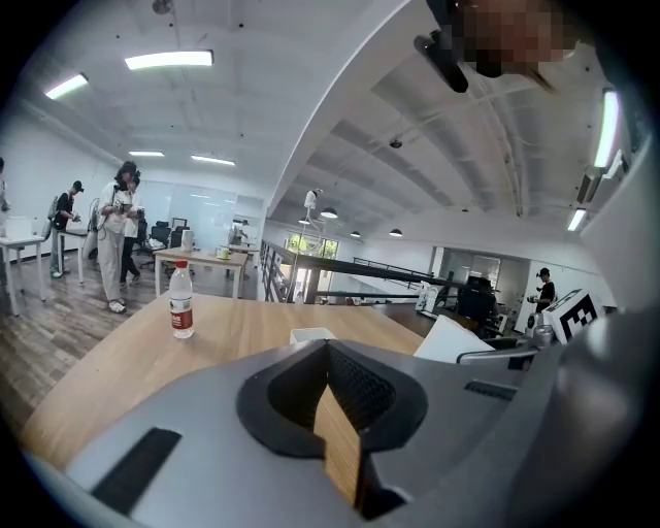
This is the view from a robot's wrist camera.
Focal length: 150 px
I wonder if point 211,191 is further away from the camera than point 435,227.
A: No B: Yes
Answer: A
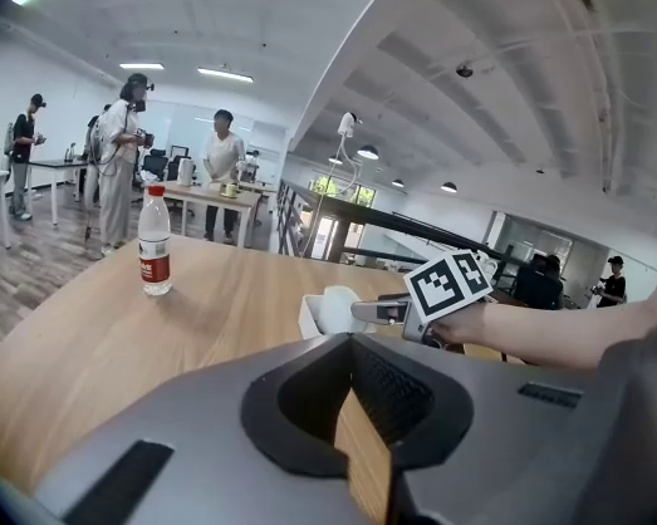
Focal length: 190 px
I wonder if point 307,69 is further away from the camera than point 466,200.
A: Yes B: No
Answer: B
